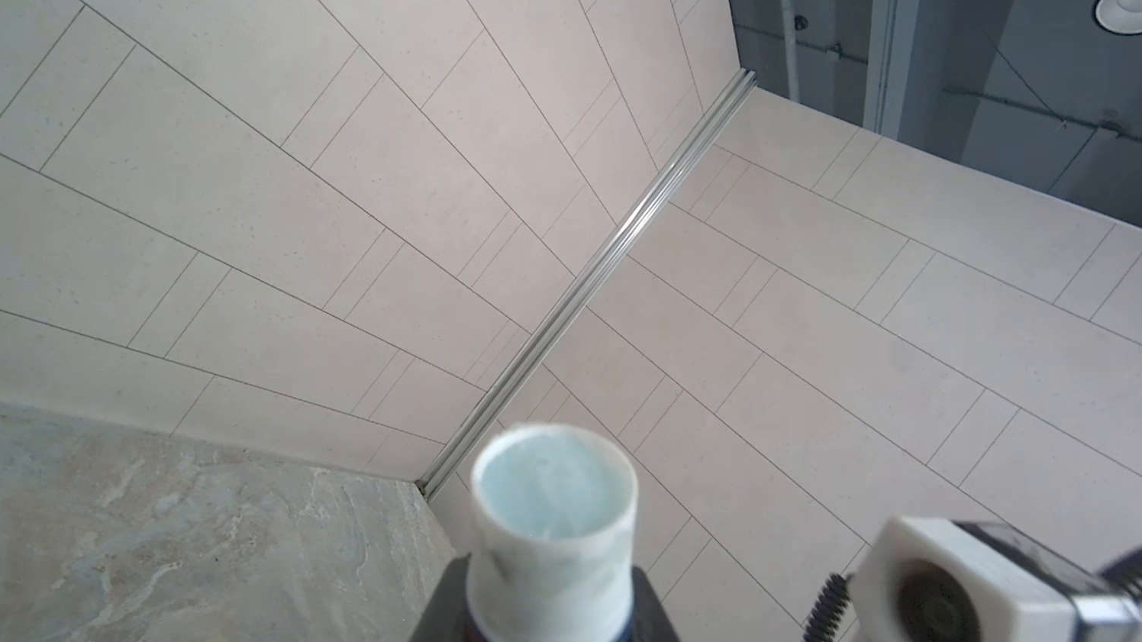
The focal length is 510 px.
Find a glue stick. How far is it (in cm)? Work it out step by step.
Position in the image: (547, 591)
Edges: (468, 569), (630, 576)
Size in the image = sqrt((630 - 468)^2 + (576 - 569)^2) = 162 px
True size ≈ 2.3 cm
Distance = focal length * true size / size in the image = 510 * 2.3 / 162 = 7.2 cm
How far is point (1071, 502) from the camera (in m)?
0.589
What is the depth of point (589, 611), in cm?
6.9
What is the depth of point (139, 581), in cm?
43.1
